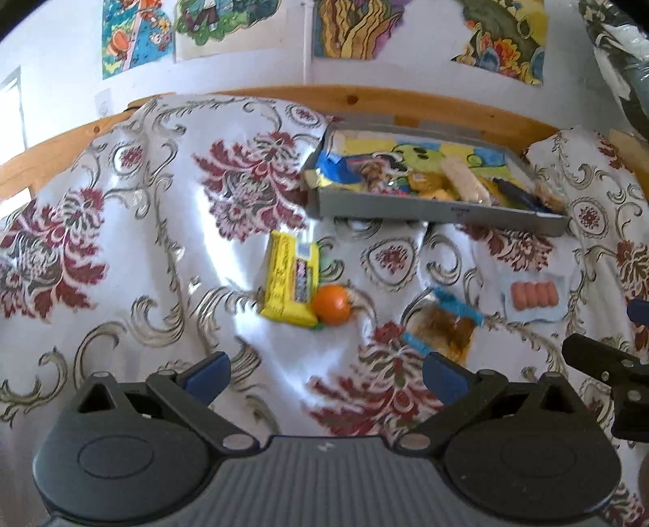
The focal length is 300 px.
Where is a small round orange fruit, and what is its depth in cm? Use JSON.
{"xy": [332, 303], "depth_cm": 27.1}
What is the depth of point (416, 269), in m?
0.29
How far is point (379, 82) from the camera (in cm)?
51.4
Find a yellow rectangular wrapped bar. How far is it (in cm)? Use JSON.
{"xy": [289, 280], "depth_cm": 28.4}
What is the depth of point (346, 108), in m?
0.50
